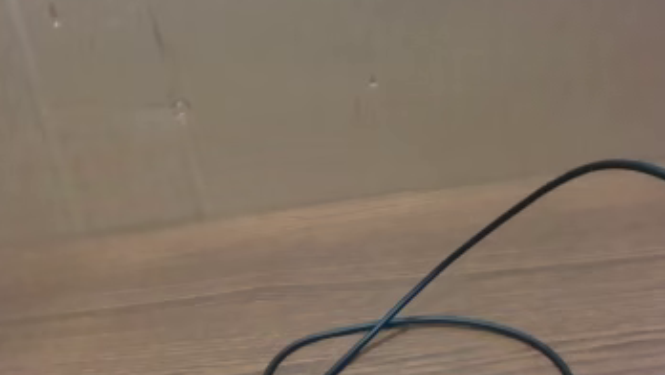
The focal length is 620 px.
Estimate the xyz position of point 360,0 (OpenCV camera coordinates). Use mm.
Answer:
(24, -168, 573)

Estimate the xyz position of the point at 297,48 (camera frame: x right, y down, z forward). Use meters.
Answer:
(-0.034, -0.129, 0.590)

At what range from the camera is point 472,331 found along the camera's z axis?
16.26 inches

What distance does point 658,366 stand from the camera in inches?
14.23

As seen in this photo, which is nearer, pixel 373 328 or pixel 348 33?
pixel 373 328

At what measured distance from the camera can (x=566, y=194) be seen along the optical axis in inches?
22.67

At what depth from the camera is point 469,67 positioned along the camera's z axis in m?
0.593

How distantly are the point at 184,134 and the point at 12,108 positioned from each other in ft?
0.597

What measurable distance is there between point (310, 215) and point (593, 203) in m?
0.255

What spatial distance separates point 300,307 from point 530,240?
0.637 ft

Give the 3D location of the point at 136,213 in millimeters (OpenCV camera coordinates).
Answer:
(-212, 28, 655)

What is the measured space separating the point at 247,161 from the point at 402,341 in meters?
0.285

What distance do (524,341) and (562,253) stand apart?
0.376ft

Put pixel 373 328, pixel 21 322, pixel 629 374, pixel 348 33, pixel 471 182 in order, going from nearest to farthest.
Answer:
pixel 629 374
pixel 373 328
pixel 21 322
pixel 348 33
pixel 471 182

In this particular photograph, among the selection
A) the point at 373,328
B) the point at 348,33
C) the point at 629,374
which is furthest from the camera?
the point at 348,33

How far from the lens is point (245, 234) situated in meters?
0.601

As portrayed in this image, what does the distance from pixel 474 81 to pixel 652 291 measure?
25.3cm

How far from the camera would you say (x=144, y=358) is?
0.435 meters

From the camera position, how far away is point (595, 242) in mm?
496

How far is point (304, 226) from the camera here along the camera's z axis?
0.599m

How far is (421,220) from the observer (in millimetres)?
570

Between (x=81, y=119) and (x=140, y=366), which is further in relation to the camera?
(x=81, y=119)

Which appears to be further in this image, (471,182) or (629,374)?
(471,182)
